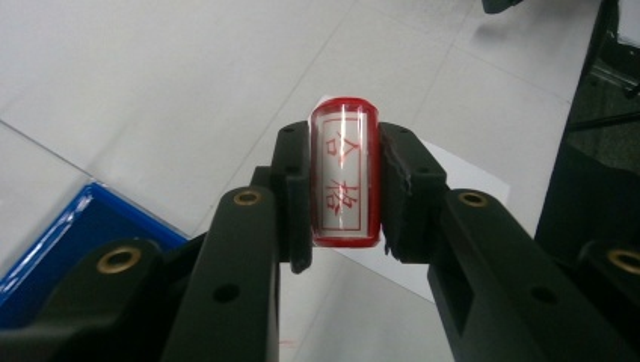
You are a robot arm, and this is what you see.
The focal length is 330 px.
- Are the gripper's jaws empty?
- No, they hold something.
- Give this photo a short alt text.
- Black gripper holding a small red cylinder
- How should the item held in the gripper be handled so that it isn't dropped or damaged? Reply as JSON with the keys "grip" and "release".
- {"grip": "keep a steady, gentle hold on both sides", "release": "lower it onto a surface before opening the jaws"}
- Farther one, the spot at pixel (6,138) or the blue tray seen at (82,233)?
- The spot at pixel (6,138).
